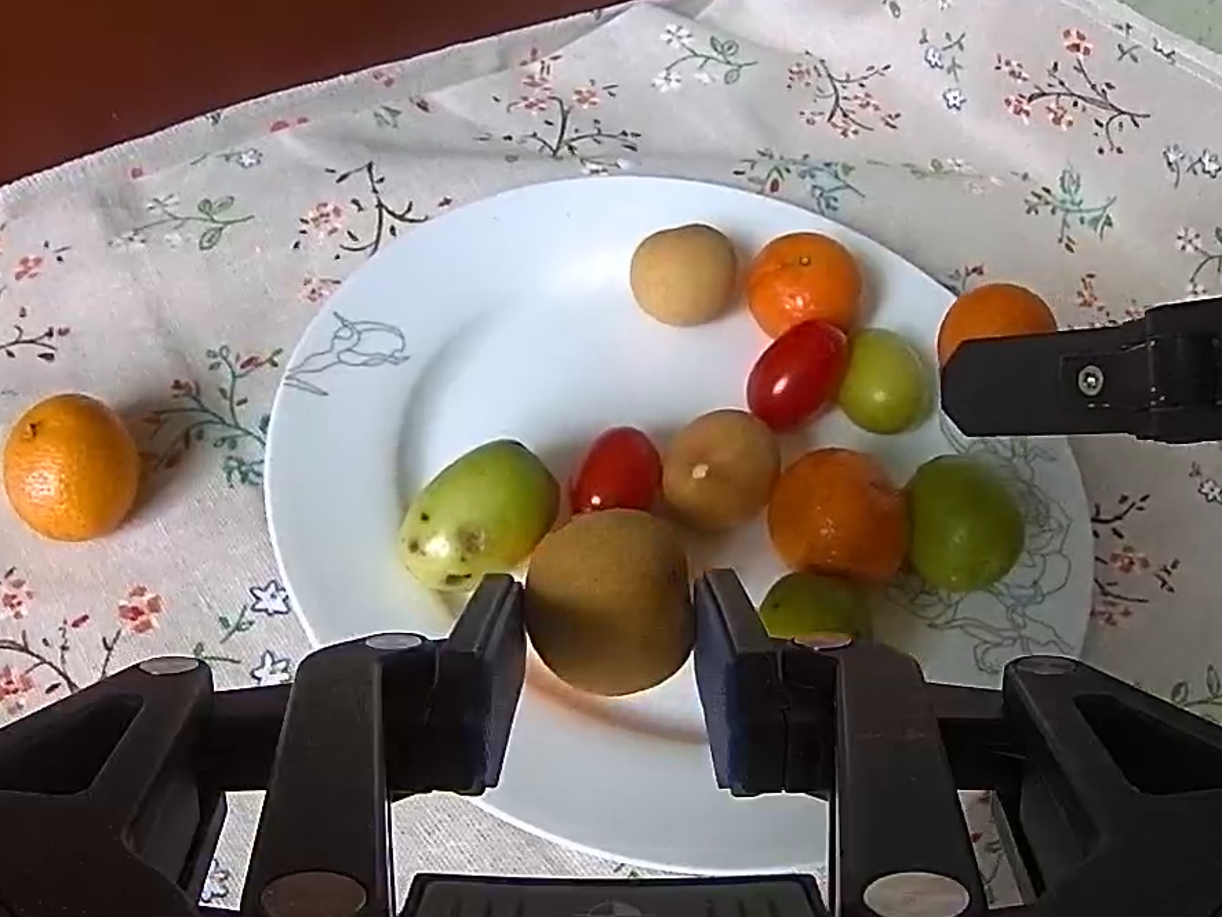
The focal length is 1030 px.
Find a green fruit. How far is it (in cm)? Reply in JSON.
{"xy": [482, 516], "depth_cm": 20.6}
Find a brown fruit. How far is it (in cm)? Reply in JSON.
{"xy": [613, 597], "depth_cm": 14.8}
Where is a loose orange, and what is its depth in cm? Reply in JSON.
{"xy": [71, 468], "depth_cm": 20.2}
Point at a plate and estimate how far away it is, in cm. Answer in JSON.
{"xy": [396, 392], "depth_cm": 24.9}
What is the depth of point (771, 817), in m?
0.18
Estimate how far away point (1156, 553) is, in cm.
25.2
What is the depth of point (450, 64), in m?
0.36
